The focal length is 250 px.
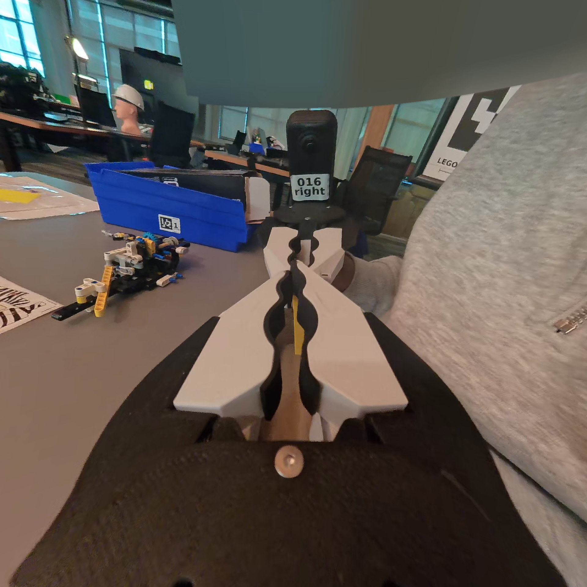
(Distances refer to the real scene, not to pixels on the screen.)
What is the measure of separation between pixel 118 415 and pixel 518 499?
16.0cm

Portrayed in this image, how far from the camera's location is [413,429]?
60mm

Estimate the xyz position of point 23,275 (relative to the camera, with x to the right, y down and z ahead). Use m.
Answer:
(-0.330, -0.022, 0.301)

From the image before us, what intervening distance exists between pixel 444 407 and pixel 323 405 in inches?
1.25

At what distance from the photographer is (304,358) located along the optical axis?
0.08 metres

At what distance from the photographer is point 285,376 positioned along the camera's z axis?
0.26m

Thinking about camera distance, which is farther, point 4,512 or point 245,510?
point 4,512

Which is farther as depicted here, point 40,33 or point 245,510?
point 40,33

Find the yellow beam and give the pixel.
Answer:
(298, 330)

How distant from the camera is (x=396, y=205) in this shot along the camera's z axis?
3987 mm

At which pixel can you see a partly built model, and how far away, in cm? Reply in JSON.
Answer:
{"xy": [133, 270], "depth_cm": 31.7}

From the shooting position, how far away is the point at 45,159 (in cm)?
347.0

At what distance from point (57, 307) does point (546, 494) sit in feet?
1.32

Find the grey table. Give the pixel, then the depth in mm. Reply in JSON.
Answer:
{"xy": [63, 397], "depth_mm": 190}

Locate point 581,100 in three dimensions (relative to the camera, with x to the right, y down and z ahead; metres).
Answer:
(0.171, -0.115, 0.146)

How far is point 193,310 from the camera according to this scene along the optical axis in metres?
0.31

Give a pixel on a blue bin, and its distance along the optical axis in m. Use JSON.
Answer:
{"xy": [171, 206], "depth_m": 0.452}

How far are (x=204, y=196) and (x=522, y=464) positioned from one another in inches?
18.99

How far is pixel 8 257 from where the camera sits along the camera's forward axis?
0.32m

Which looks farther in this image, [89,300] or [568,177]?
[89,300]

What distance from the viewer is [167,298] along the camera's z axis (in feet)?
1.06
